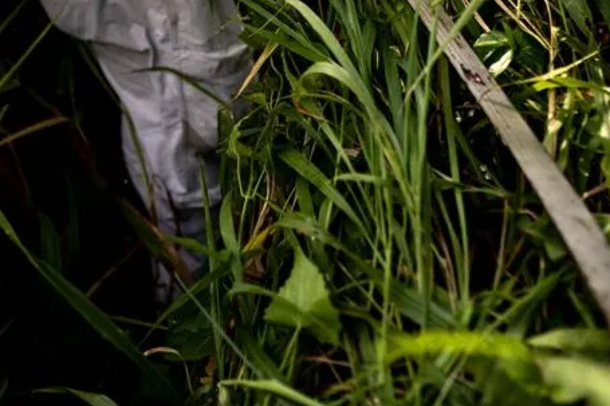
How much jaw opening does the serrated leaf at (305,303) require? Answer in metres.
0.09 m
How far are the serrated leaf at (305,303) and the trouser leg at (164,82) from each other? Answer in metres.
0.56 m
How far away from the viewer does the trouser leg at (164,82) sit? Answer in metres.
1.85 m
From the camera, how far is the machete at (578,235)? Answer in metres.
1.31 m
